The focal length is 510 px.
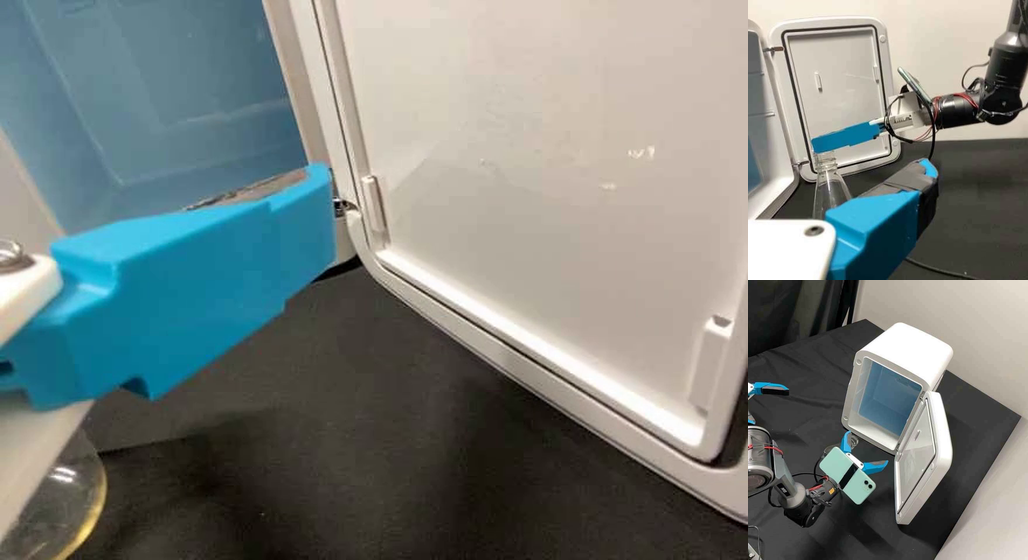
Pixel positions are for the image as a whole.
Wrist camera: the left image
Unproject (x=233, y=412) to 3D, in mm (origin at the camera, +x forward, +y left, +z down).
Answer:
(281, 75, 72)

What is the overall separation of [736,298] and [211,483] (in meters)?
0.23

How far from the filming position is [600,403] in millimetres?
205

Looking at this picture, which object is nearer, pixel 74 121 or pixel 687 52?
pixel 687 52

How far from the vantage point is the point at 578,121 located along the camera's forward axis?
159 millimetres

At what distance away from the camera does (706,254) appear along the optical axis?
0.474ft

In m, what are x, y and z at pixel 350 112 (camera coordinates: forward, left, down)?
(0.266, 0.010, -0.088)

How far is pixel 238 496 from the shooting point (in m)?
0.24

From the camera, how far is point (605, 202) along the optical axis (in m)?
0.17

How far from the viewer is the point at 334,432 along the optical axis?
25.6cm

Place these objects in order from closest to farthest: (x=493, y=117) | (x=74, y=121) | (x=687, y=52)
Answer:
1. (x=687, y=52)
2. (x=493, y=117)
3. (x=74, y=121)

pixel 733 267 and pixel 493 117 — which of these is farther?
pixel 493 117

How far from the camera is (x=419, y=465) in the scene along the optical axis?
23.1 centimetres

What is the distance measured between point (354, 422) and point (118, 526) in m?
0.12

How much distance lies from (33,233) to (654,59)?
1.308 feet

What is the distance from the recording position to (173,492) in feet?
0.81

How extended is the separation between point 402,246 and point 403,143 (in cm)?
6.8
